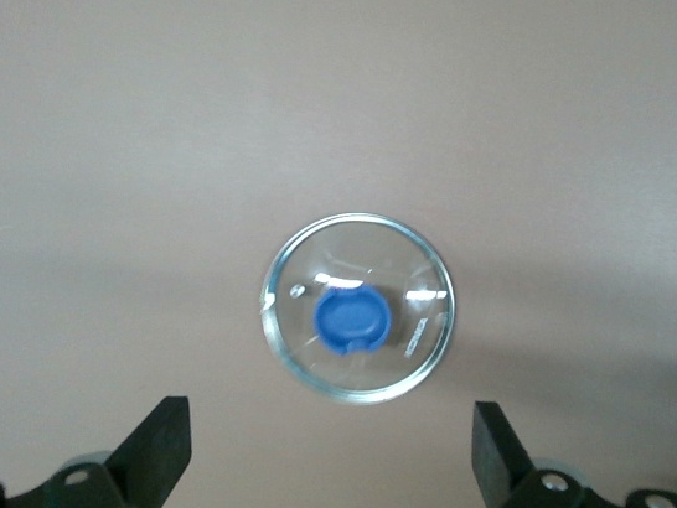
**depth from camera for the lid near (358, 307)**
38.7 centimetres

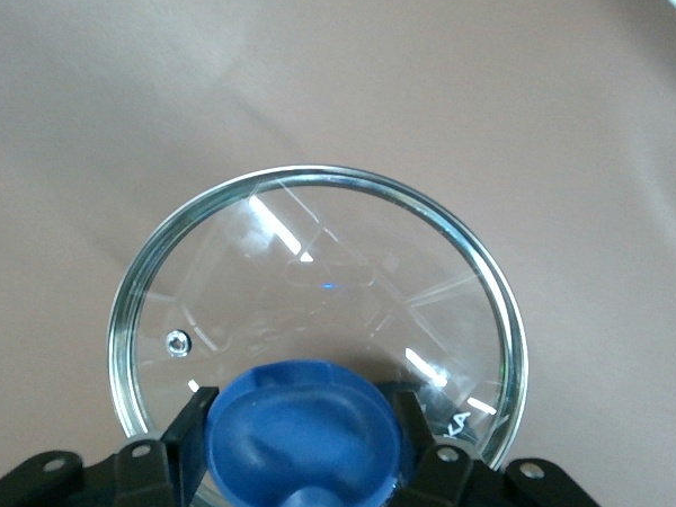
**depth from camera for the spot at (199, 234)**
35.8 centimetres

